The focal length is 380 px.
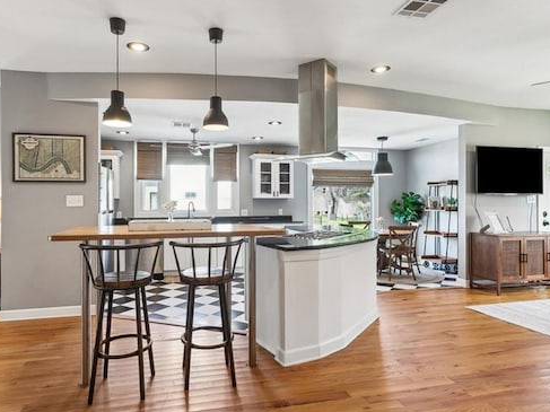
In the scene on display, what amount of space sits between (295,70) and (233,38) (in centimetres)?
98

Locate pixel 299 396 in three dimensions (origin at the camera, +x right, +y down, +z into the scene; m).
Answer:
(0.15, 1.20, 2.44)

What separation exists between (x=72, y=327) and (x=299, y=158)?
111 inches

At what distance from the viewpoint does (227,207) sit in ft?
23.7

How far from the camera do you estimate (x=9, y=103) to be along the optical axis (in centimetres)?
388

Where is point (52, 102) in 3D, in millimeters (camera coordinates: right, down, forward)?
(-2393, -1117, 3996)

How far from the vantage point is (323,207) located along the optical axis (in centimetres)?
790

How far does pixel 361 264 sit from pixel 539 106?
4.22 m

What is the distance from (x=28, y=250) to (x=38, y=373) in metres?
1.74

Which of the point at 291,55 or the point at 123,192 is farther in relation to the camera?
the point at 123,192

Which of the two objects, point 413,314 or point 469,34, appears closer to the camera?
point 469,34

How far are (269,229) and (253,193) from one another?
452 centimetres

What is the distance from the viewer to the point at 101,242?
2615 mm

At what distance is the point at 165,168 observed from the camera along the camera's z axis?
690cm

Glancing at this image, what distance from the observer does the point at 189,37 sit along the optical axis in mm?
3178

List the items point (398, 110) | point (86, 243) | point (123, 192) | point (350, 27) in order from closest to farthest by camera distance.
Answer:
point (86, 243)
point (350, 27)
point (398, 110)
point (123, 192)

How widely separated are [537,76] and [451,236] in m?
3.10

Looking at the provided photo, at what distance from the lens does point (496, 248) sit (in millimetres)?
5300

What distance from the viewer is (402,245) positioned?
6.30m

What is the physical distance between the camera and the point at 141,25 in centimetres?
294

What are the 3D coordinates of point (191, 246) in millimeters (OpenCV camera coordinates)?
(-540, 261, 2444)

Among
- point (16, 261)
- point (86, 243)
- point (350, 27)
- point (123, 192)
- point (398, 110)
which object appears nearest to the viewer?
point (86, 243)

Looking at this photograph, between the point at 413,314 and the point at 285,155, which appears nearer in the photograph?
the point at 413,314
